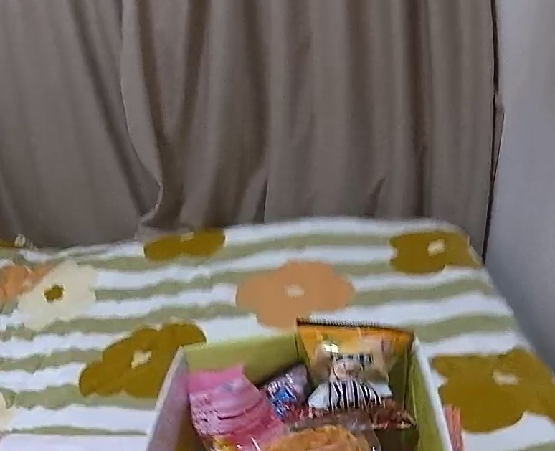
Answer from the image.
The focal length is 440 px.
[request] Could you estimate how far the box near [163, 423] is from the camera? (Unit: metres) Leave out the unit.
[reply] 0.36
[request] Give the depth of the surface at [337, 217] relative to the camera. (Unit: metres) Leave out the unit.
[reply] 1.51
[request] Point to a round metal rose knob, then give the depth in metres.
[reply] No round metal rose knob in this image.
